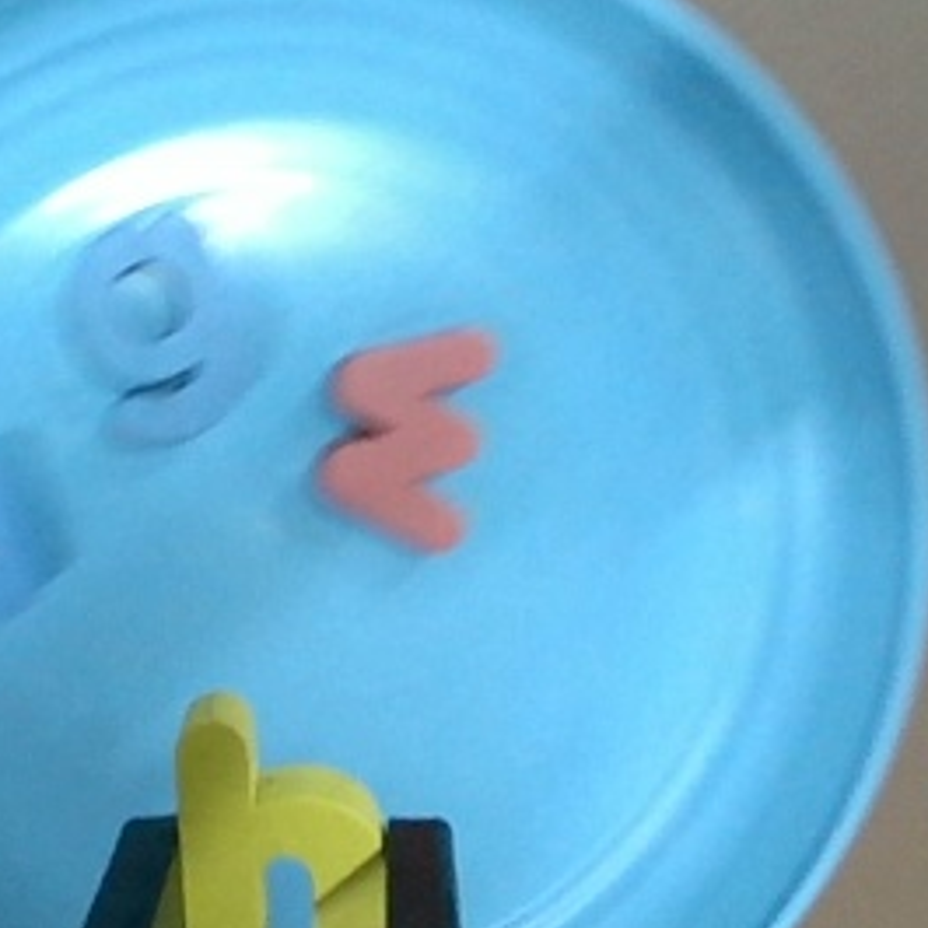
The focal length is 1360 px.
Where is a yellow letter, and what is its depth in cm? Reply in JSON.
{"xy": [246, 817], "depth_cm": 14.3}
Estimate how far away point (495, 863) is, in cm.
22.8
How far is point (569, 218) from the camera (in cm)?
21.5
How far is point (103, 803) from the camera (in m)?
0.215
